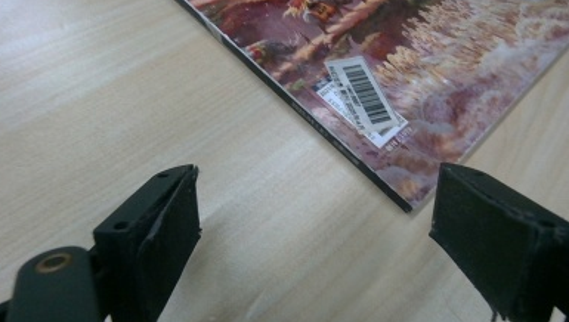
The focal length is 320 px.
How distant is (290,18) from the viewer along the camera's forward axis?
0.516ft

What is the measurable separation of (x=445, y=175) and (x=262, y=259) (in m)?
0.07

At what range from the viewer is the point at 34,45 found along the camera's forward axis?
14.7 centimetres

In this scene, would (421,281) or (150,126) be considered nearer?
(421,281)

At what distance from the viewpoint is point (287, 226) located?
0.12m

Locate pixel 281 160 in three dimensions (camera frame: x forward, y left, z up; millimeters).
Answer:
(129, 1, 0)

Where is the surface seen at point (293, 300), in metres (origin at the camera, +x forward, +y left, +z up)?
(0.106, -0.003, -0.046)

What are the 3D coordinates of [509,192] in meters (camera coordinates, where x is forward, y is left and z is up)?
(0.073, -0.052, -0.007)

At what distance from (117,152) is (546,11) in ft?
0.76

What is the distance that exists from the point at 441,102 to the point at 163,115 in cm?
12.0

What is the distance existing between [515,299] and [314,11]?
0.15 m

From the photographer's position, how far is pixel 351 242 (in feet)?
0.38

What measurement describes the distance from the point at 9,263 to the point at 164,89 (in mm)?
82

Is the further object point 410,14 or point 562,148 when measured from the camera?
point 410,14

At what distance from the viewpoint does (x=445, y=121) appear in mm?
134

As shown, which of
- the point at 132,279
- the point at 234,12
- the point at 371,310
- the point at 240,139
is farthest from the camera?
the point at 234,12

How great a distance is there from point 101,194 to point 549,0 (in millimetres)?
249

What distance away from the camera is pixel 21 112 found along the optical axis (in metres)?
0.13

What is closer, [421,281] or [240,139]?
[421,281]

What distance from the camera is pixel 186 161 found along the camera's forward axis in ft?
0.41

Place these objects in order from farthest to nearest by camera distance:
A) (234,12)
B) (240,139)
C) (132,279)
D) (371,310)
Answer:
(234,12) > (240,139) > (371,310) > (132,279)

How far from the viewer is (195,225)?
99mm

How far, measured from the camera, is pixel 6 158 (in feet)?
0.40
